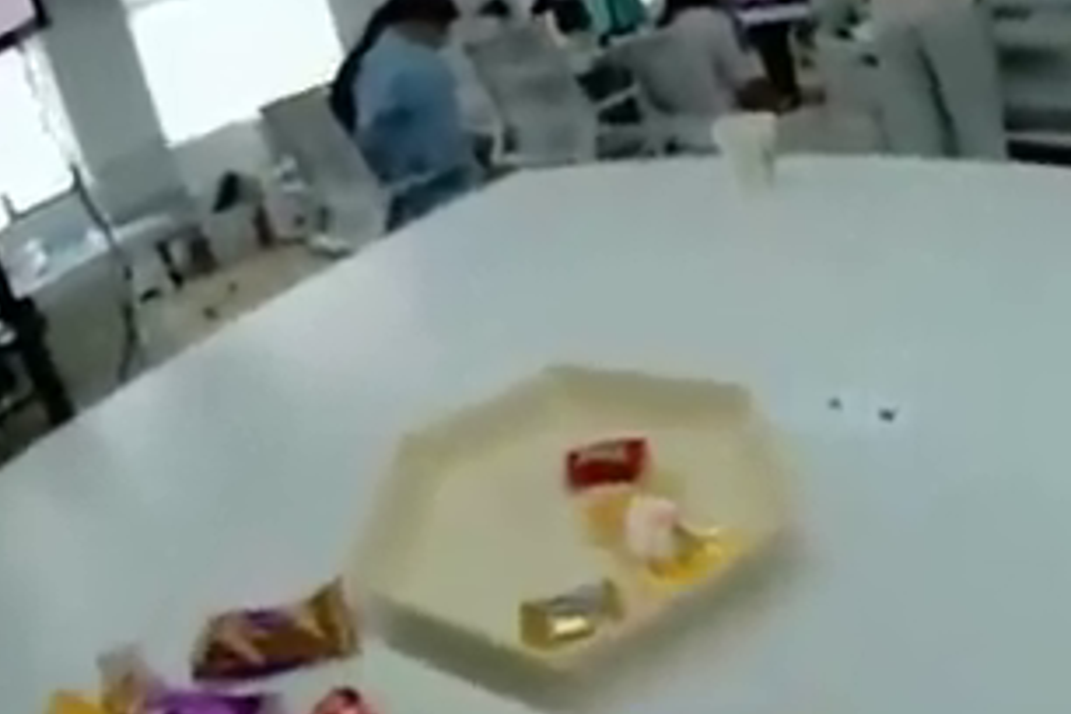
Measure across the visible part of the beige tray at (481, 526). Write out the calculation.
True size ≈ 21.6 cm
Opposite edges: (375, 622), (754, 411)
Size in the image = √((754 − 375)² + (622 − 411)²) = 434 px
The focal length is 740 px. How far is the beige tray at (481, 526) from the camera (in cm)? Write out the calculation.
Distance from the camera = focal length × true size ÷ size in the image = 740 × 21.6 ÷ 434 = 36.8 cm
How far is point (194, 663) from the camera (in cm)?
31.7
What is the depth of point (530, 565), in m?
0.339
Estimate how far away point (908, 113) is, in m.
1.906
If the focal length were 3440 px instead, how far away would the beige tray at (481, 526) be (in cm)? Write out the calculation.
Distance from the camera = focal length × true size ÷ size in the image = 3440 × 21.6 ÷ 434 = 171.2 cm
